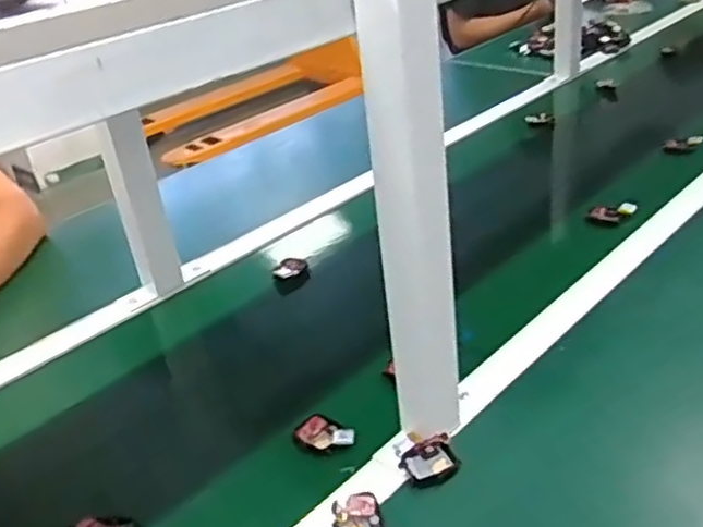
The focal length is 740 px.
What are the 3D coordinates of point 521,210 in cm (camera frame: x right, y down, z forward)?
(43.8, -13.6, 188.6)

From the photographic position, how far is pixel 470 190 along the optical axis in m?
1.945

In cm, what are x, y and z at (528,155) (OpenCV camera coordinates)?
(40.7, -25.0, 168.8)

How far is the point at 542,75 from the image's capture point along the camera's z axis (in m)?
1.398

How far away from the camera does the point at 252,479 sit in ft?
2.046

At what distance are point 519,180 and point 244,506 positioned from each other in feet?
4.454

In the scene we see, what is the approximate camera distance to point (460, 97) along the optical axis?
1720 mm

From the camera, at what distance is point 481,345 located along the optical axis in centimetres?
233.8

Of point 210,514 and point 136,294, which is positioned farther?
point 136,294

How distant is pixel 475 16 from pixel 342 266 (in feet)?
3.532

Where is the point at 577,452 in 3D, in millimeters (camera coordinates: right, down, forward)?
(186, 156, 601)

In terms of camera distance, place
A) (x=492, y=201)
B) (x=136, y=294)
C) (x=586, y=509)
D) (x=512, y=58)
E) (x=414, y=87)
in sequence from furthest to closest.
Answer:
(x=492, y=201)
(x=512, y=58)
(x=136, y=294)
(x=586, y=509)
(x=414, y=87)

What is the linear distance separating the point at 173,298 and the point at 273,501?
1.262 ft

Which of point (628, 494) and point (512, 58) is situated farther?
point (512, 58)

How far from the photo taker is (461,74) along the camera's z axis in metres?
1.675

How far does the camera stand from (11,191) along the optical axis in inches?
40.66

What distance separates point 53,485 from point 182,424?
136 millimetres

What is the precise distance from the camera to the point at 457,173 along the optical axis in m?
1.927

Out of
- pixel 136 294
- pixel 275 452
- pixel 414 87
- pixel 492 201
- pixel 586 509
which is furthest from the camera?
pixel 492 201

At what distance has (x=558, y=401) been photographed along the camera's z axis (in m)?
0.654

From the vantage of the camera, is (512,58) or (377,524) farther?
(512,58)

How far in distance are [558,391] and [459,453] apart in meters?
0.113

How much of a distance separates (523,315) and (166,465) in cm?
156.7
